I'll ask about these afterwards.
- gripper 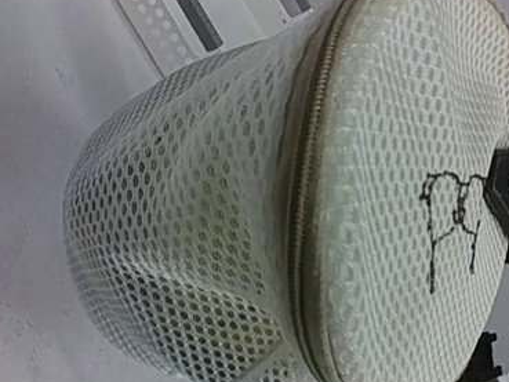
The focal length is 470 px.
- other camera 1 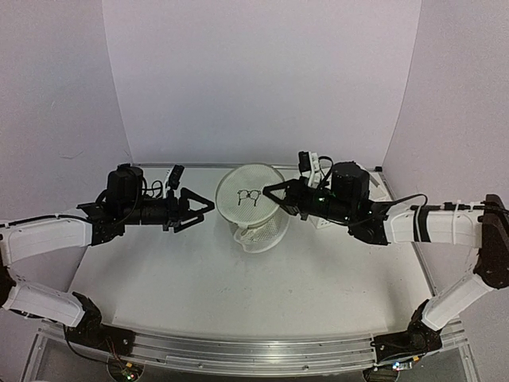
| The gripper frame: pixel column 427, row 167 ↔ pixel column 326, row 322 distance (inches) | 2.3 |
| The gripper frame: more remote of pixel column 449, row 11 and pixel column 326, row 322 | pixel column 449, row 11 |
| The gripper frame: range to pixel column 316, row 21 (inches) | 4.7 |
